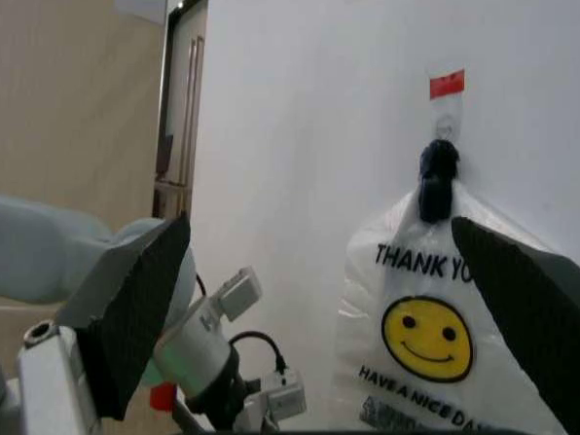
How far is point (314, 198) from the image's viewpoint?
25.76 inches

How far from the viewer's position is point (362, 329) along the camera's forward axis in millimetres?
520

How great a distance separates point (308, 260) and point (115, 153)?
70.16 inches

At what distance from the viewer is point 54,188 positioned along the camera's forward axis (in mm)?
1803

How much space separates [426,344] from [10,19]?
2332 mm

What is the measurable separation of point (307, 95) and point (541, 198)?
17.54 inches

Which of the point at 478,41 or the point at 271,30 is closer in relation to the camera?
the point at 478,41

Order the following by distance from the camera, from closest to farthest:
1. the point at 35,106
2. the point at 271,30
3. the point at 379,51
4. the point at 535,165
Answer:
the point at 535,165 < the point at 379,51 < the point at 271,30 < the point at 35,106

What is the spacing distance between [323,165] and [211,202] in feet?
1.400

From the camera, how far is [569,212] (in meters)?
0.372

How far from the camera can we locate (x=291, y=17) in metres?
0.747

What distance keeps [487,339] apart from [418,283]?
0.334 ft

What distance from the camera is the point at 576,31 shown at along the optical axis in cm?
38.0

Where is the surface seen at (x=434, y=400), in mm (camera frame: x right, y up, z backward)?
(202, -192, -440)

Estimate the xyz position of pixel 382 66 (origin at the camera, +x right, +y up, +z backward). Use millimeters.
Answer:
(166, 202, -564)

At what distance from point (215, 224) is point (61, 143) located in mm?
1480

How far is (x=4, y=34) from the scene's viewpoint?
169.0 cm

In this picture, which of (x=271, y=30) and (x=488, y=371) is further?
(x=271, y=30)

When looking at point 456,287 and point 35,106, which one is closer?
point 456,287

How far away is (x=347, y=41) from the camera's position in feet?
2.043

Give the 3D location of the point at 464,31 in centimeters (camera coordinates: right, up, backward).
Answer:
(26.1, 20.8, -47.0)

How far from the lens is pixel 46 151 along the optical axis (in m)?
1.783

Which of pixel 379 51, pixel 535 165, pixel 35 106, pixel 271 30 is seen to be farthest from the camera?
pixel 35 106
